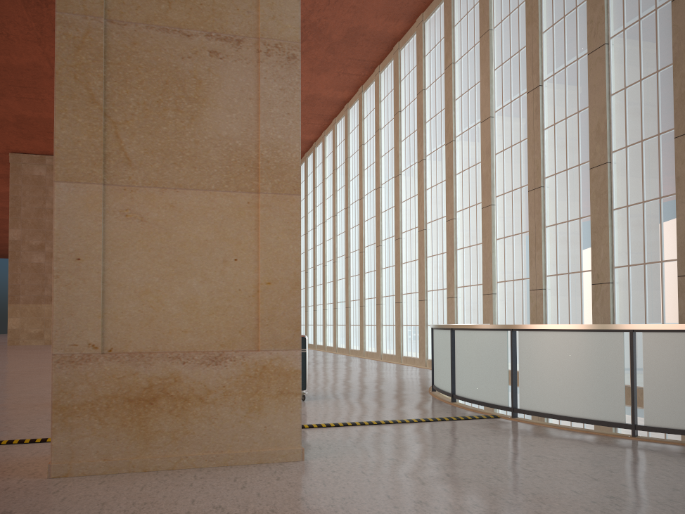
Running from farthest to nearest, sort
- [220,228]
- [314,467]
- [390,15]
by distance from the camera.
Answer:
[390,15], [220,228], [314,467]

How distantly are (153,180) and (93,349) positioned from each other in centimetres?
221

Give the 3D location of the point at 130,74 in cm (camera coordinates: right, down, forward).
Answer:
(-265, -226, 799)

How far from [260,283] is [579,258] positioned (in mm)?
14163

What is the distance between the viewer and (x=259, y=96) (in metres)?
8.42

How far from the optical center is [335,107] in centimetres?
4573

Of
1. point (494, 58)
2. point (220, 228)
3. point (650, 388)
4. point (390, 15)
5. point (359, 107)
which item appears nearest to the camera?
point (220, 228)

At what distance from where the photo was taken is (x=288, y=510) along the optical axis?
5840mm

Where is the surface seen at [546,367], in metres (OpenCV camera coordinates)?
(3.59, 1.94, 10.82)

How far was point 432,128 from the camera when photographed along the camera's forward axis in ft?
101

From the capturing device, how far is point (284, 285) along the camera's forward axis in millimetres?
8222

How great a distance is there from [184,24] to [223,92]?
0.97 m

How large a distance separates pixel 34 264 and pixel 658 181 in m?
54.3

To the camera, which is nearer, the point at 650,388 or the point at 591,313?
the point at 650,388

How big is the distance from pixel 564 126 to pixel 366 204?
20.6m

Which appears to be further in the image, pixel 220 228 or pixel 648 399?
pixel 648 399

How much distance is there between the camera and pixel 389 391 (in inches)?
642

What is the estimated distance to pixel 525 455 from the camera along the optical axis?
8.21 m

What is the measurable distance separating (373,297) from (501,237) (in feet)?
50.1

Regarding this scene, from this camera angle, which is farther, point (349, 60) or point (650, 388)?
point (349, 60)

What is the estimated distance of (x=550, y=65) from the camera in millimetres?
21482

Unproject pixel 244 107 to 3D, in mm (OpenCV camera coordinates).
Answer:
(-1287, -1958, 8358)

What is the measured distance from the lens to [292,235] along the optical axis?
8320mm
